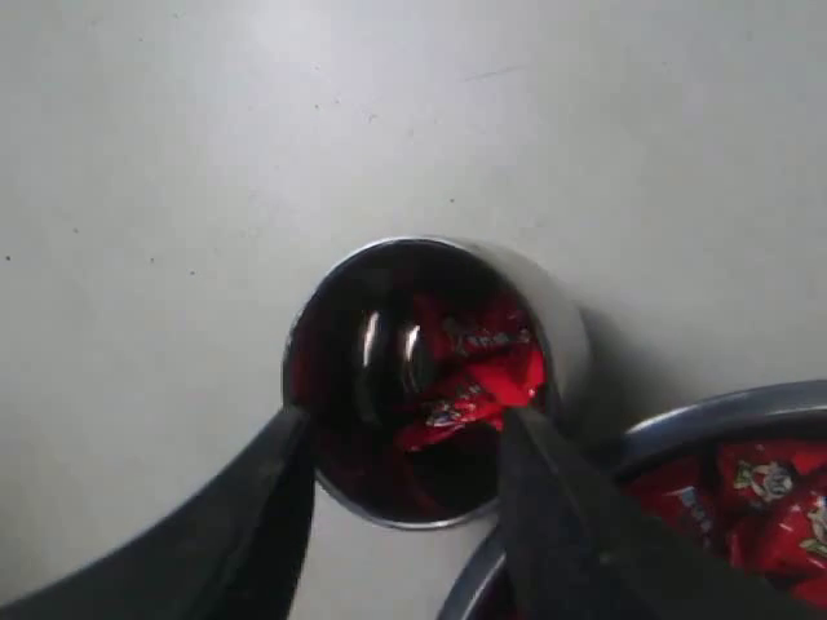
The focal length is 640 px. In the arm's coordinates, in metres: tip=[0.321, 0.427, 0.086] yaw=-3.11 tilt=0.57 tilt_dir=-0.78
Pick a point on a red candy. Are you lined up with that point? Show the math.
Red candy: pixel (477, 372)
Where the gripper would land: (497, 406)
Gap right in the image ≈ -0.007 m
Gap up in the image ≈ 0.009 m
Image right, in the arm's axes = (cos(yaw), sin(yaw)) = (cos(-3.11), sin(-3.11)) = (-1.000, -0.032)
Image up, in the arm's axes = (-sin(yaw), cos(yaw)) = (0.032, -1.000)
Move = gap right · image right + gap up · image up = -0.007 · (-1.000, -0.032) + 0.009 · (0.032, -1.000) = (0.007, -0.009) m
Target = tip + move = (0.321, 0.427) + (0.007, -0.009) = (0.328, 0.418) m
Length of the move = √(0.007² + (-0.009)²) = 0.011 m
Lined up (within 0.02 m)? 0.011 < 0.02, so yes
